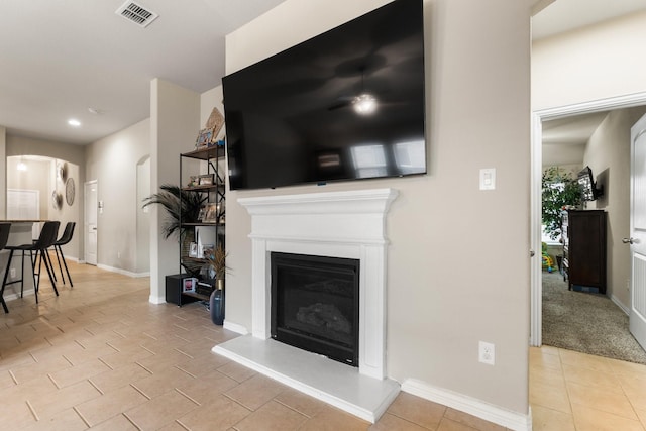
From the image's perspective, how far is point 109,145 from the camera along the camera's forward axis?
6.07m

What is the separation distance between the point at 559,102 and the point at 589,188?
125 inches

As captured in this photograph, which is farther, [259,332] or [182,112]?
[182,112]

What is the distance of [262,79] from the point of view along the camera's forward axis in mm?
2375

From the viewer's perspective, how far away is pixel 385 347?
6.21 ft

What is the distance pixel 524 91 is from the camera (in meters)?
1.51

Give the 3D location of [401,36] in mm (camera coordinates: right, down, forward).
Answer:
(437, -997, 1727)

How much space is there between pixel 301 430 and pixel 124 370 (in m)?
1.34

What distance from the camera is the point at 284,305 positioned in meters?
2.44

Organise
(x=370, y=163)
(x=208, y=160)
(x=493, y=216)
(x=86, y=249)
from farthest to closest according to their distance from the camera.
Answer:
(x=86, y=249) > (x=208, y=160) > (x=370, y=163) > (x=493, y=216)

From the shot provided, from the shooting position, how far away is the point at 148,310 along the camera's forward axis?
3424 mm

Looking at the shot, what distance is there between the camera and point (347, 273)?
2082 millimetres

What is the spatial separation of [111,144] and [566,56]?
276 inches

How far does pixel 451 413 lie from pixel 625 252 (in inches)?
138

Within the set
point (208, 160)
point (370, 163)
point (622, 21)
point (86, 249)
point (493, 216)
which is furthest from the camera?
point (86, 249)

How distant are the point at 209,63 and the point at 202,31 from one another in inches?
23.2

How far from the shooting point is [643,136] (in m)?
2.44

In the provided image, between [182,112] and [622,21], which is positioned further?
[182,112]

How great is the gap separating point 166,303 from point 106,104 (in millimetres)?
3054

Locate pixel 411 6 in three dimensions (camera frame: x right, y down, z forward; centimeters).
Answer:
(48, -113, 168)

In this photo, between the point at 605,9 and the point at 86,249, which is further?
the point at 86,249

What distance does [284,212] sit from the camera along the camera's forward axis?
2.31m

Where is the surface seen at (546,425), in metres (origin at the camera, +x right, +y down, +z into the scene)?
(1.13, 1.06, 1.56)
